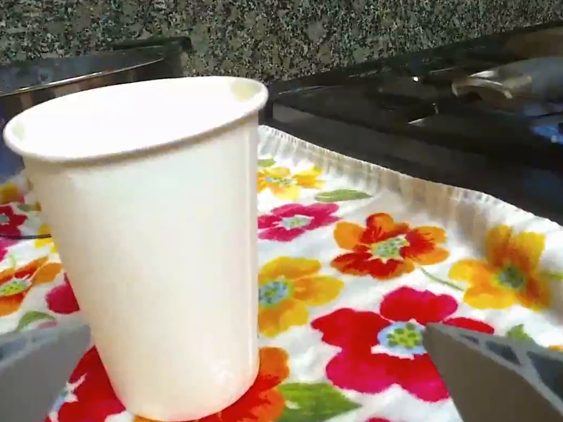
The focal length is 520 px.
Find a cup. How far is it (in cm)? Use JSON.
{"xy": [142, 170], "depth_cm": 13.5}
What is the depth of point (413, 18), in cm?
79.1
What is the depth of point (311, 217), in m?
0.33
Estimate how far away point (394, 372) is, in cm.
18.9
